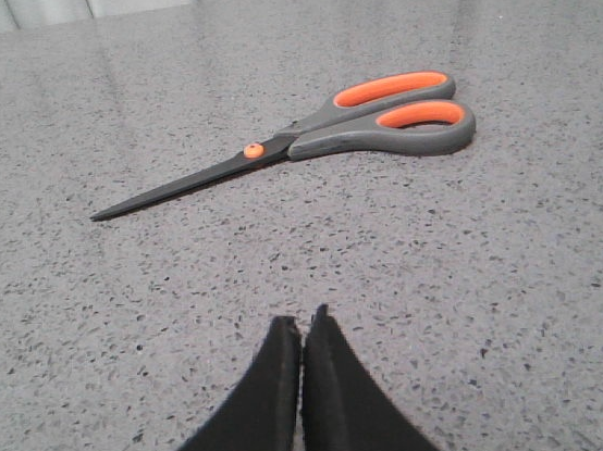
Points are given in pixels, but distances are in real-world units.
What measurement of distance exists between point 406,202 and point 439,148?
43 mm

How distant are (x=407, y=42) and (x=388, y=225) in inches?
8.46

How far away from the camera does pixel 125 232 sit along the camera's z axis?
0.235 meters

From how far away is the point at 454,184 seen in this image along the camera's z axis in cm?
23.8

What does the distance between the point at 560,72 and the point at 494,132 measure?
85 millimetres

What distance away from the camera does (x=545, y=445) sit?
14.2cm

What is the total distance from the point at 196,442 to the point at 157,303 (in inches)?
5.28

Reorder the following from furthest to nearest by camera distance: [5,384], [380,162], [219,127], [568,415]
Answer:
[219,127] → [380,162] → [5,384] → [568,415]

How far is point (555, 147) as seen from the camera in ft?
0.832

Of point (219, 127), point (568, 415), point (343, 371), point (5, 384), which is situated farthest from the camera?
point (219, 127)

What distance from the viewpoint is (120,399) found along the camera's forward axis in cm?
16.7

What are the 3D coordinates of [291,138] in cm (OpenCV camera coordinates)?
(-0.5, -4.5, 27.6)

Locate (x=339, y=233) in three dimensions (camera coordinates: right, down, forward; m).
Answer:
(0.015, 0.003, 0.219)

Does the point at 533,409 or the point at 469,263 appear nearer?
the point at 533,409

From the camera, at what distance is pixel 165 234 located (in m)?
0.231

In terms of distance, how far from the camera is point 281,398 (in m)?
0.082

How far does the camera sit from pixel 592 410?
0.149 metres

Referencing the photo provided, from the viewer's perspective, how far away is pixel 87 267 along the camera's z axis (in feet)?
0.718

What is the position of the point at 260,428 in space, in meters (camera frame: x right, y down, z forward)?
(-0.005, 0.027, 0.074)

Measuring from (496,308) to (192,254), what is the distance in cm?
11.7

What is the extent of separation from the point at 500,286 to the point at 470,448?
0.204ft

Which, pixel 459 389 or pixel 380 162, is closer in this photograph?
pixel 459 389
